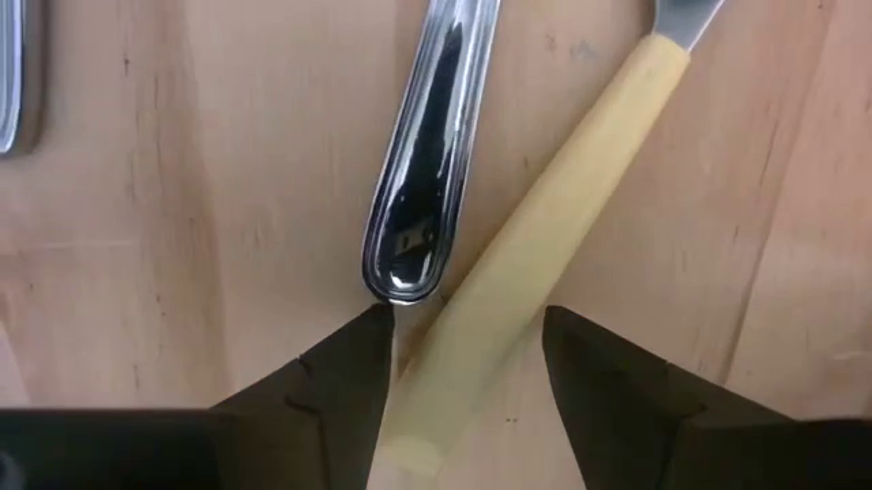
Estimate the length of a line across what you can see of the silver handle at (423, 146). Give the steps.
True size ≈ 1.7 cm
Endpoints: (391, 138), (469, 158)
Size in pixels = √((469 - 391)² + (158 - 138)²) = 81 px
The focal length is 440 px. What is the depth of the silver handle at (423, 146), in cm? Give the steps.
Distance from the camera = focal length · true size / size in pixels = 440 · 1.7 / 81 = 9.2 cm
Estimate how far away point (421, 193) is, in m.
0.097
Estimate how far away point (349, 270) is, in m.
0.104
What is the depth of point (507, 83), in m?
0.093
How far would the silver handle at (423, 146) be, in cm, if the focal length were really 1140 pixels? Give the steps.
Distance from the camera = focal length · true size / size in pixels = 1140 · 1.7 / 81 = 23.9 cm
